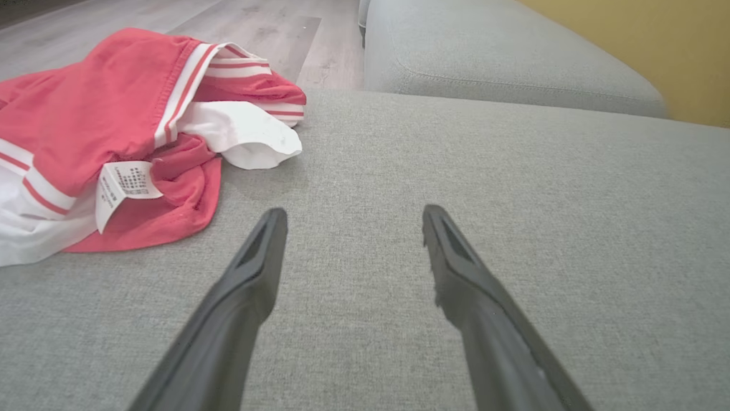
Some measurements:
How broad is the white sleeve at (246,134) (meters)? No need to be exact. 0.05 m
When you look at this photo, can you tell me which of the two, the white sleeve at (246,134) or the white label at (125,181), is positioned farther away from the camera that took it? The white sleeve
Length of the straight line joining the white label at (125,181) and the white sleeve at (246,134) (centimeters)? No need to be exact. 8 cm
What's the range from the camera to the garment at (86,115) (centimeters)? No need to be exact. 22 cm
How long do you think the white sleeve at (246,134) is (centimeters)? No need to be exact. 8 cm
